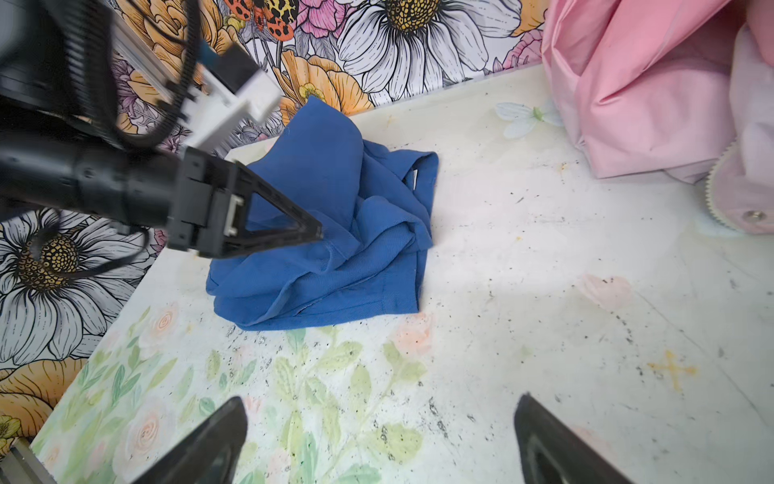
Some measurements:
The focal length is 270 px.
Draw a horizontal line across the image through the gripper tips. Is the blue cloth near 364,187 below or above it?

above

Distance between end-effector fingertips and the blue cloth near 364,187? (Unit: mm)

301 mm

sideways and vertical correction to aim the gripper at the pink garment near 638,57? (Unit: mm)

202 mm to the right, then 121 mm up

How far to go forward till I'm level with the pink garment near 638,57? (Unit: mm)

187 mm

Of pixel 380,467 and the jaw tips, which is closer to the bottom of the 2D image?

pixel 380,467

